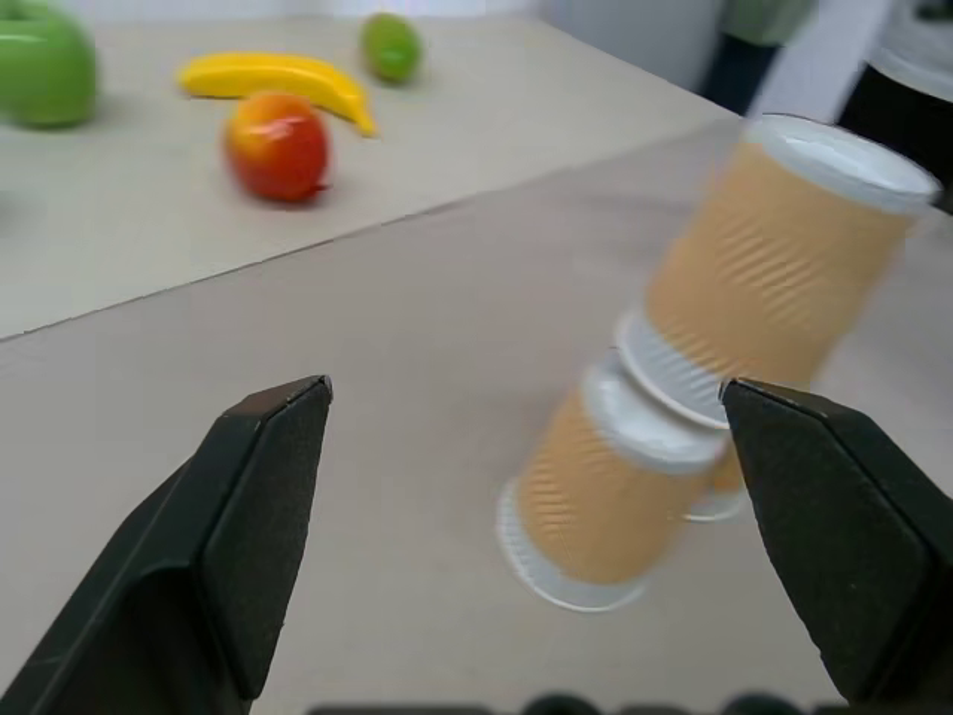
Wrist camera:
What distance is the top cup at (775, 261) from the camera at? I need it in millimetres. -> The camera is 161 millimetres from the top cup at (775, 261).
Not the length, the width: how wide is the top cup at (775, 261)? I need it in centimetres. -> It measures about 5.7 centimetres.
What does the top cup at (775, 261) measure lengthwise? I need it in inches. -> Approximately 3.7 inches.
